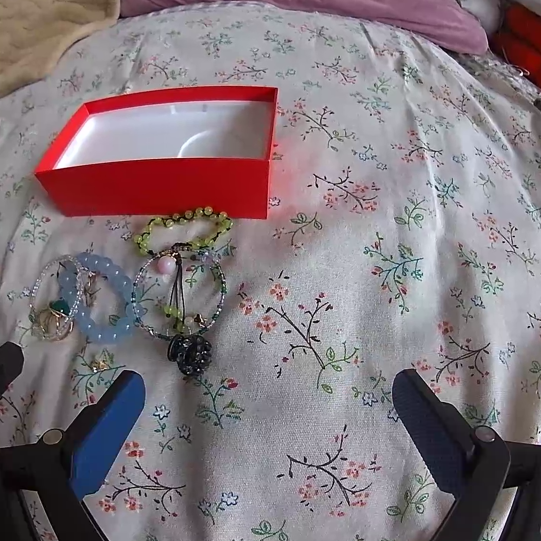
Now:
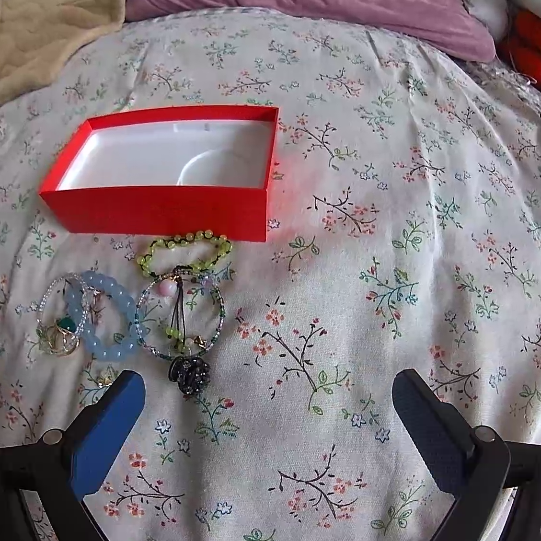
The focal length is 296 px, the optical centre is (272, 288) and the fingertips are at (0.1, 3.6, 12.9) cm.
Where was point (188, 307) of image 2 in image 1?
[187, 284]
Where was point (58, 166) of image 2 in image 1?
[54, 150]
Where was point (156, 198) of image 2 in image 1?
[154, 173]
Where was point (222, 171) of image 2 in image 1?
[220, 150]
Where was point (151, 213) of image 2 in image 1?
[148, 192]
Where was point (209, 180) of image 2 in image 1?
[209, 155]
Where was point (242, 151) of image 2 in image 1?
[240, 132]
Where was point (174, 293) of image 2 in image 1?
[172, 271]
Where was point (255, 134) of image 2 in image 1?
[253, 115]
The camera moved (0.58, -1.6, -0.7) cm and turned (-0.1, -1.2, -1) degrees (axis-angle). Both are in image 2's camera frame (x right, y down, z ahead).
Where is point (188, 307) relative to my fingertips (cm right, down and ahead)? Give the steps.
Match in image 1: (187, 284)
Lens distortion: small
Corrected for the turn = (187, 284) rotated by (0.1, 1.2, 1) degrees = (194, 282)
Shift in y = 282 - 307 = -25 px
Pixels from centre = 282 - 288 = -6 px
Depth = (focal length × move down - pixels from centre × move ahead) / shift = (296 × (-1.6) - (-6) × (-0.7)) / (-25) = (-473.6 - 4.2) / (-25) = -477.8 / (-25) = 19.1 cm
Right of the camera ≈ -5.6 cm
Down from the camera ≈ 1.3 cm
Offset = (right, down, depth) - fingertips = (-5.6, 1.3, 19.1) - (0.1, 3.6, 12.9) = (-5.7, -2.3, 6.2) cm
Between the fingers? no
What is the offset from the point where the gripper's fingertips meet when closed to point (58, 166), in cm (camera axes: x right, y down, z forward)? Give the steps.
Match in image 1: (54, 150)
Lens distortion: too large to triangulate
Depth ≈ 18.0 cm
Right of the camera ≈ -17.6 cm
Down from the camera ≈ -10.0 cm
Offset = (right, down, depth) - fingertips = (-17.6, -10.0, 18.0) - (0.1, 3.6, 12.9) = (-17.7, -13.6, 5.1) cm
Between the fingers? no
